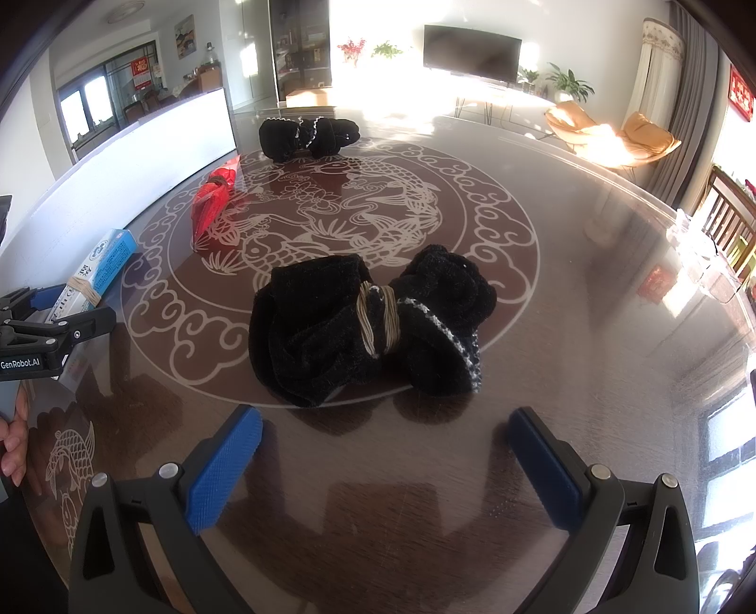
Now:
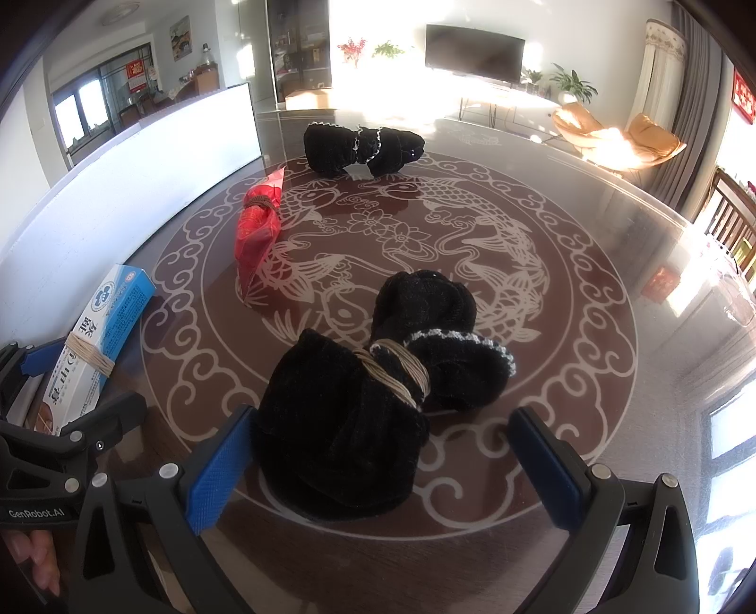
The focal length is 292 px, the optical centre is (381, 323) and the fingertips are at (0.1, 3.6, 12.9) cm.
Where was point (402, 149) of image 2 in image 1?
[336, 134]
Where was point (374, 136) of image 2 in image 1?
[311, 125]
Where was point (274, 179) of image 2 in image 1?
[231, 163]
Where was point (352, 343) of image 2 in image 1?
[253, 268]
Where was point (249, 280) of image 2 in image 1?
[199, 234]
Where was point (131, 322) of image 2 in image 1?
[117, 268]
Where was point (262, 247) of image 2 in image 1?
[208, 209]
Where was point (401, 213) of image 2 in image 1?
[324, 183]
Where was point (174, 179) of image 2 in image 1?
[161, 168]
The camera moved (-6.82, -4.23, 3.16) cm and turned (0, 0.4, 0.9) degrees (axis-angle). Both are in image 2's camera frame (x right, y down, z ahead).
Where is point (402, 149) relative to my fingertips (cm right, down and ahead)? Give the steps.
Same point in image 1: (336, 134)
Lens distortion: too large to triangulate
Depth ≈ 21.6 cm
Right of the camera ≈ 1.8 cm
Down from the camera ≈ -14.9 cm
Offset = (right, down, depth) - fingertips = (1.8, -14.9, 21.6) - (0.1, 3.6, 12.9) = (1.7, -18.5, 8.7) cm
Is that point where the fingertips would close? no
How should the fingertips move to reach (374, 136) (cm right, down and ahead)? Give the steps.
Same point in image 1: (311, 125)
Lens distortion: too large to triangulate
Depth ≈ 20.2 cm
Right of the camera ≈ -0.5 cm
Down from the camera ≈ -15.2 cm
Offset = (right, down, depth) - fingertips = (-0.5, -15.2, 20.2) - (0.1, 3.6, 12.9) = (-0.6, -18.8, 7.3) cm
Is that point where the fingertips would close? no
